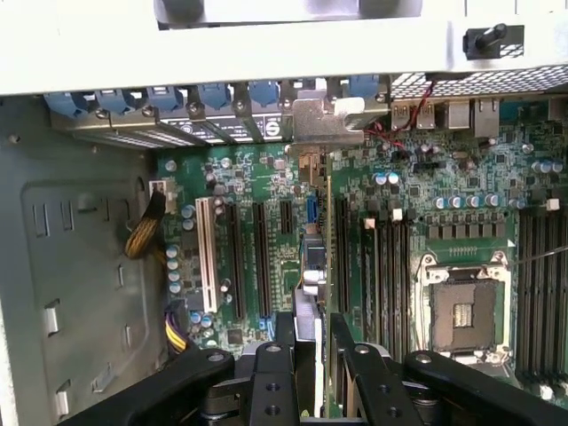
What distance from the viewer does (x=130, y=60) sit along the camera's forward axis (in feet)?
0.356

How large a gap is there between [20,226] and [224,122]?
0.315 ft

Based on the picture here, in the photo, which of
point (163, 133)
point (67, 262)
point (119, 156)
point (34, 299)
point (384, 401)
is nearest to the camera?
point (384, 401)

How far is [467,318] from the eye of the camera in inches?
10.85

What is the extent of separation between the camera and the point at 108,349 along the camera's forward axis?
196 millimetres

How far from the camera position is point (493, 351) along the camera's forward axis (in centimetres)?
27.6

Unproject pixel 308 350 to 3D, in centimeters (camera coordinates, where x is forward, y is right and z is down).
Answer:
(12.2, 0.9, 4.7)

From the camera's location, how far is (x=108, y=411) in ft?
0.248

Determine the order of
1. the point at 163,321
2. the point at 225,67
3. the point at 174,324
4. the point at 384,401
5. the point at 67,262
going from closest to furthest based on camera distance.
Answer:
the point at 384,401 → the point at 225,67 → the point at 67,262 → the point at 174,324 → the point at 163,321

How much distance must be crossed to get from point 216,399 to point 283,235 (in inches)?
7.05

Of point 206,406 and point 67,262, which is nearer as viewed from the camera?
point 206,406

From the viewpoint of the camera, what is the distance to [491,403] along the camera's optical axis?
0.080 metres

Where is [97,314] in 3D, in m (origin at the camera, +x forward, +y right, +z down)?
(0.186, -0.100, 0.052)

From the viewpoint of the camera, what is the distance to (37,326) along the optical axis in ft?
0.466

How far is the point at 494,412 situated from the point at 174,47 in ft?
0.430

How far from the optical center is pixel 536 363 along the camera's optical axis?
278 millimetres

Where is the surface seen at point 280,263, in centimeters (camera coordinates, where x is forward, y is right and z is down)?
(27.2, -0.2, 3.6)

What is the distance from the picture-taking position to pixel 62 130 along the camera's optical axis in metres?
0.155

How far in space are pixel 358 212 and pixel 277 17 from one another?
0.162 metres

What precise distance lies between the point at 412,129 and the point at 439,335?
0.534ft

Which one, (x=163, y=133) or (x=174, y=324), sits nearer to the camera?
(x=163, y=133)

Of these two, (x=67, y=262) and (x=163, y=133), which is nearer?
(x=67, y=262)
